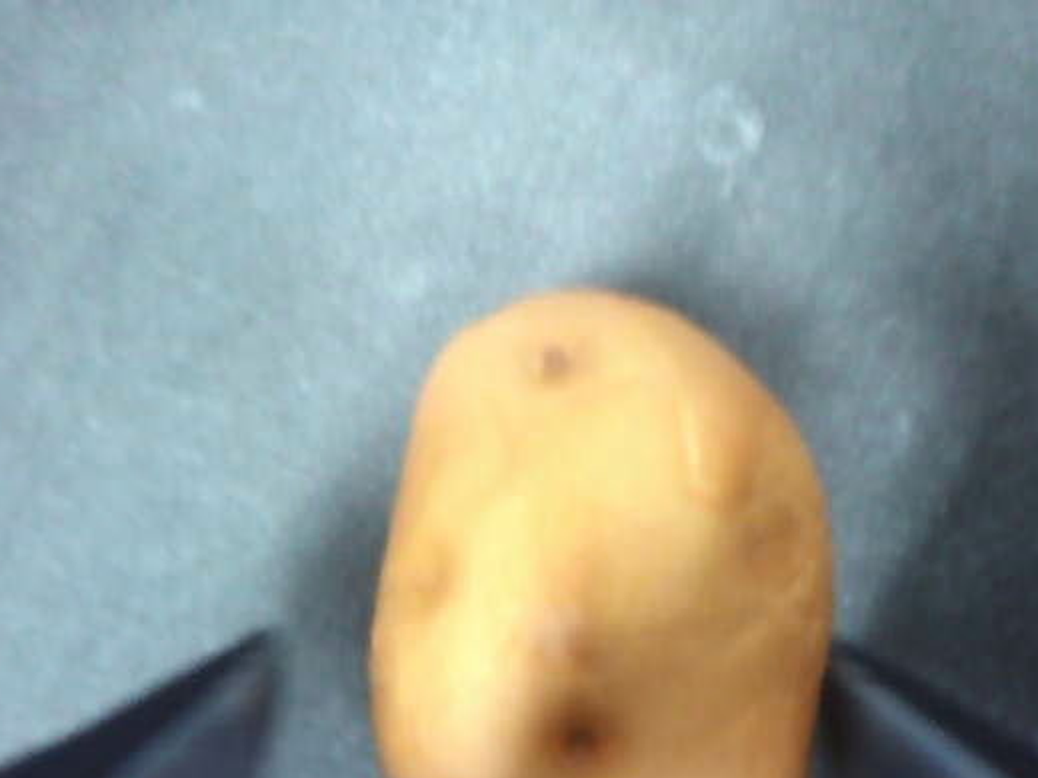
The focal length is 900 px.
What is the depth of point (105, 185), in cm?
16.1
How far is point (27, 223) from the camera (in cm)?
15.9
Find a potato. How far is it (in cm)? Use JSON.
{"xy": [605, 611], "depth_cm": 10.0}
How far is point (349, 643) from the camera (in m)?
0.149
